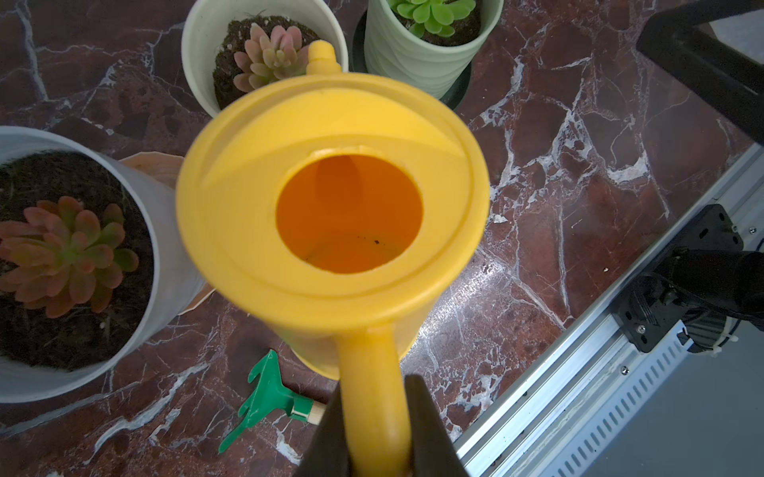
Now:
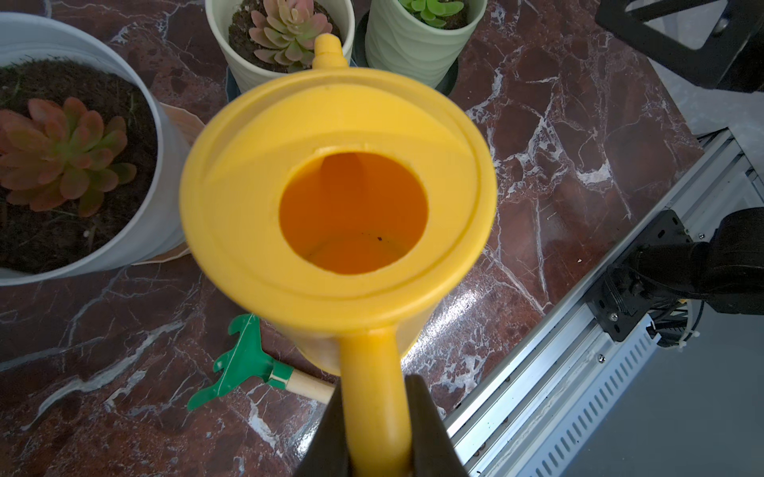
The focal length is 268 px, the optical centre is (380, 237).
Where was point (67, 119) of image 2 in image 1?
[63, 223]
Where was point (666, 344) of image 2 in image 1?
[699, 350]
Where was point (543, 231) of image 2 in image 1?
[567, 241]
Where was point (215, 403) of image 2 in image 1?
[245, 433]
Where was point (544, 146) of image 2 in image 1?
[571, 144]
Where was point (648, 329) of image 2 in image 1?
[679, 336]
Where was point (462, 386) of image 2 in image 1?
[478, 405]
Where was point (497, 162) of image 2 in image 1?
[516, 170]
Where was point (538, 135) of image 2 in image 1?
[564, 132]
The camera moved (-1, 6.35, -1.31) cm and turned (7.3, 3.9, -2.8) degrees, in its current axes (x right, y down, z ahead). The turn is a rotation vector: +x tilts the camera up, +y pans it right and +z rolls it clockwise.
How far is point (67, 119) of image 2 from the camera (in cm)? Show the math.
Match in image 1: (63, 223)
Lens distortion: small
Without the rotation = (63, 223) rotated by (-7.3, -3.9, 2.8) degrees = (17, 240)
Disparity in y = 240 - 119 = 121 px
Pixels from centre = 240 - 237 = 3 px
Depth = (focal length · move down - pixels from centre · move ahead) / disparity = (268 · 6.35 - 3 · (-1.31)) / 121 = (1701.8 - (-3.93)) / 121 = 1705.73 / 121 = 14.1 cm
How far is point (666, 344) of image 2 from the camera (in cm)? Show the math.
Match in image 1: (699, 350)
Lens distortion: small
Without the rotation = (699, 350) rotated by (-7.3, -3.9, 2.8) degrees = (670, 397)
Disparity in y = 397 - 344 = 53 px
Pixels from centre = 397 - 237 = 160 px
Depth = (focal length · move down - pixels from centre · move ahead) / disparity = (268 · 6.35 - 160 · (-1.31)) / 53 = (1701.8 - (-209.6)) / 53 = 1911.4 / 53 = 36.1 cm
